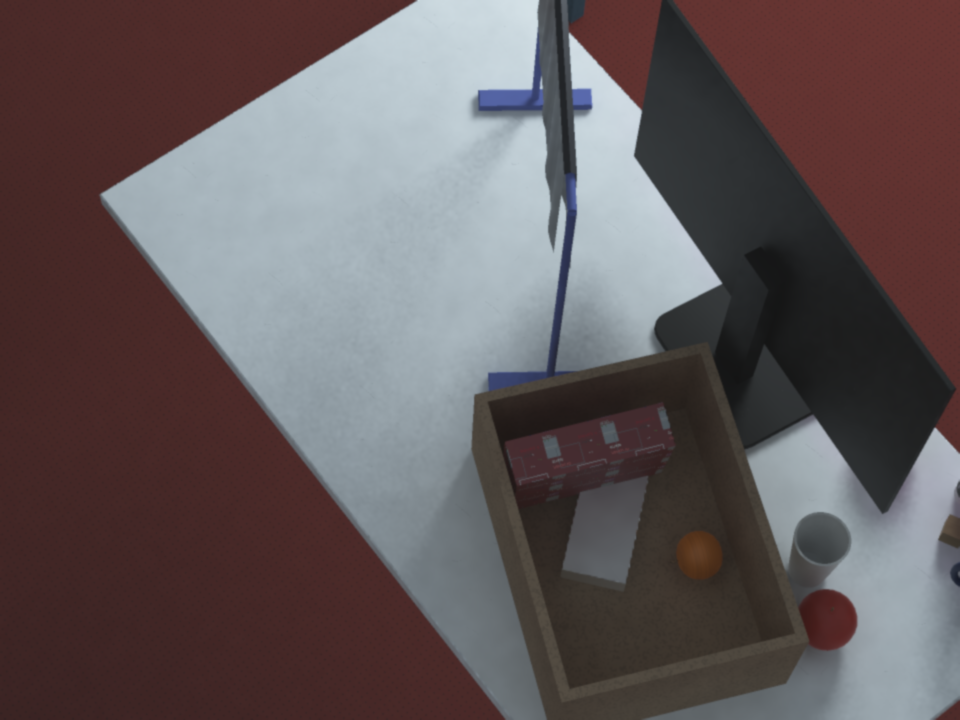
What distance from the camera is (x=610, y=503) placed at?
262.5 cm

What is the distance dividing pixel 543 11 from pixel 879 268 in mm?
1313

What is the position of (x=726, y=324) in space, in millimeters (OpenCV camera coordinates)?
(317, -46, 2663)

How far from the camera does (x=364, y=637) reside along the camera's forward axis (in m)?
3.368

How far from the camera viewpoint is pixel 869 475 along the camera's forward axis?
8.315ft

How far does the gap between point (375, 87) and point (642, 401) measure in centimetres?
62.4

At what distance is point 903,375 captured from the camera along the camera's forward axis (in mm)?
2315

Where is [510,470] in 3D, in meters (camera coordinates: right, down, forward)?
(0.037, 0.134, 2.508)

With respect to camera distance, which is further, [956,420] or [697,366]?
[956,420]

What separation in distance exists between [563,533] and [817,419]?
1.155 feet

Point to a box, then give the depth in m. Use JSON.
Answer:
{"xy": [604, 534], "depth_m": 2.607}

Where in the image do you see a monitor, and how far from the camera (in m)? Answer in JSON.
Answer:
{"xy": [779, 278], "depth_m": 2.492}

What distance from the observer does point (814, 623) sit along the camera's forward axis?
253.3 cm

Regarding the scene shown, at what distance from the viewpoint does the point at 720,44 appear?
388.6cm

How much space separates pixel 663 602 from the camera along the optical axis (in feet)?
8.538

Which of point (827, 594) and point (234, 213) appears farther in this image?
point (234, 213)

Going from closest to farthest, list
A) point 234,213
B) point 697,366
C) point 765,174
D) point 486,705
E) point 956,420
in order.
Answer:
point 765,174 → point 697,366 → point 234,213 → point 486,705 → point 956,420

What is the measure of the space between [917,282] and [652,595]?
128.6 cm

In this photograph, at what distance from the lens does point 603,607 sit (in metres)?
2.597
